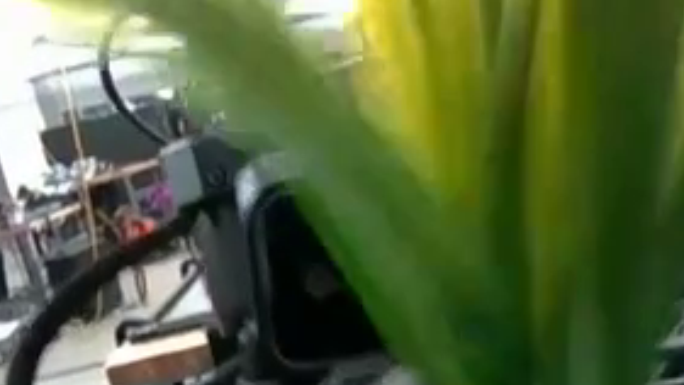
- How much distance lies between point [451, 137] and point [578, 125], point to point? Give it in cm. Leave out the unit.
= 1.2
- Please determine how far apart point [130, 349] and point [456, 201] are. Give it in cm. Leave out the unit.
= 179.8
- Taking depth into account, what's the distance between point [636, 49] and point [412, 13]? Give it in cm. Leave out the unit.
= 2.1
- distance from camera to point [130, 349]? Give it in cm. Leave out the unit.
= 177.4
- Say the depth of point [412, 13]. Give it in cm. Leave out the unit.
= 7.3
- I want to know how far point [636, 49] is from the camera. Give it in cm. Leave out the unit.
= 6.3
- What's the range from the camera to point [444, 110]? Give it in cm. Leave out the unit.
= 7.3
